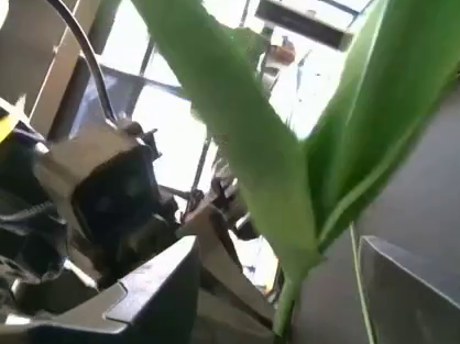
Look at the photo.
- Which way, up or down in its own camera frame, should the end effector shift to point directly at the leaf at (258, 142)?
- up
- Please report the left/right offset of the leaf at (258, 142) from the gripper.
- left by 9 mm
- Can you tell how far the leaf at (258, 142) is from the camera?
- 115 mm
